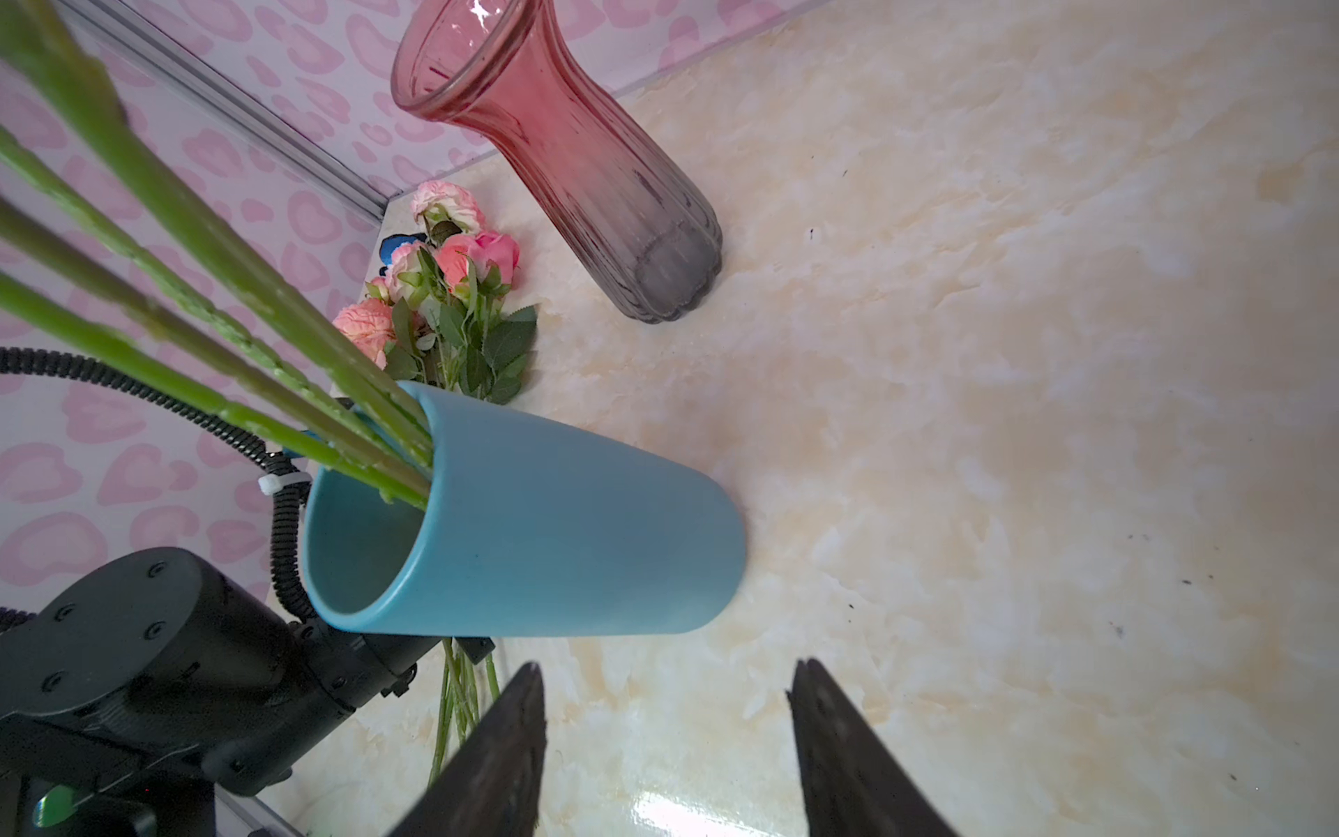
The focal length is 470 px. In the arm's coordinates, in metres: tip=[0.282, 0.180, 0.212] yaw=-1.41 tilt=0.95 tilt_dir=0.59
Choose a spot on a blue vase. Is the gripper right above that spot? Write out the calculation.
Blue vase: pixel (544, 522)
Where the gripper would land: (845, 637)
Error right in the image: about -0.060 m
Error up in the image: about 0.040 m
Image right, in the arm's axes = (cos(yaw), sin(yaw)) = (cos(-1.41), sin(-1.41)) = (0.160, -0.987)
Image up, in the arm's axes = (-sin(yaw), cos(yaw)) = (0.987, 0.160)
Move = error right * image right + error up * image up = -0.060 * (0.160, -0.987) + 0.040 * (0.987, 0.160) = (0.030, 0.066) m
Target = tip + move = (0.282, 0.180) + (0.030, 0.066) = (0.312, 0.246) m
Length of the move = sqrt(0.030^2 + 0.066^2) = 0.072 m
Lined up (within 0.02 m)? 0.072 >= 0.02, so no
